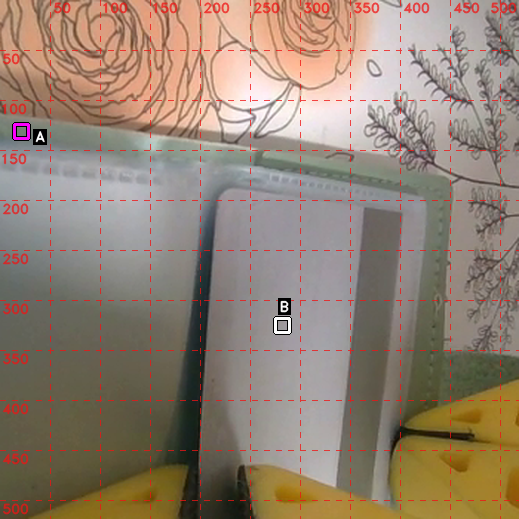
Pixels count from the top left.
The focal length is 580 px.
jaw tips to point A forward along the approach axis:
0.5 cm
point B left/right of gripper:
right
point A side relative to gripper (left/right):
left
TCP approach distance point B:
1.9 cm
